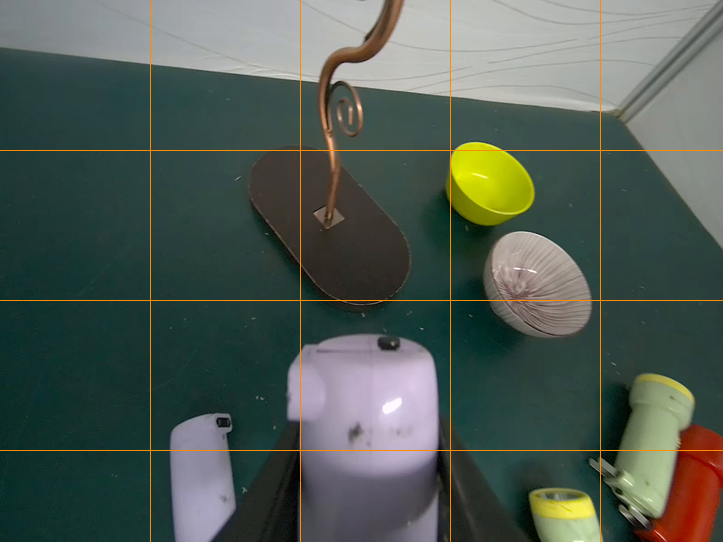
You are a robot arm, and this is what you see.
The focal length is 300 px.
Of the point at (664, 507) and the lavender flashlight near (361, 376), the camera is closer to the lavender flashlight near (361, 376).
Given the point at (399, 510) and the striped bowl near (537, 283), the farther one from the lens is the striped bowl near (537, 283).
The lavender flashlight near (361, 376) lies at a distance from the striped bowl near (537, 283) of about 342 mm.
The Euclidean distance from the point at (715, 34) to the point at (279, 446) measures 901 mm.
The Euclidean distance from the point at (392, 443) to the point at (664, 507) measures 346 mm.
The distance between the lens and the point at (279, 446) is 84 mm.
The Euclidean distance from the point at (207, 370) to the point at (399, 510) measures 236 mm.
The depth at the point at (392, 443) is 71 mm.
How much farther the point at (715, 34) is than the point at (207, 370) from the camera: 259 mm.
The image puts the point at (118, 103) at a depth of 365 mm.
